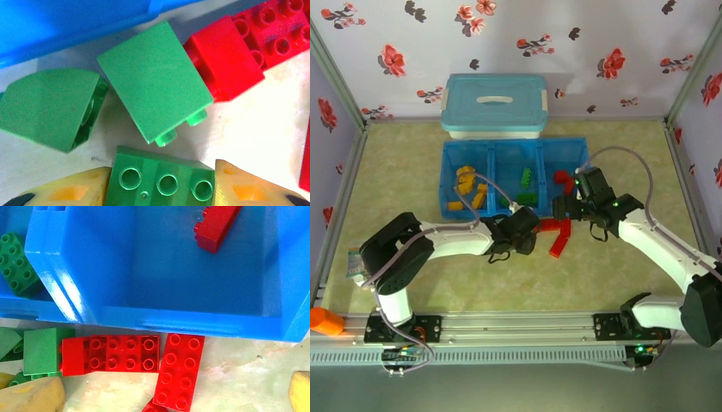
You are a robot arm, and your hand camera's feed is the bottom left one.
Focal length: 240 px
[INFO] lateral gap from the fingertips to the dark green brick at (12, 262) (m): left by 0.159
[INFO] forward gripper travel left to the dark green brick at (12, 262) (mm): 155
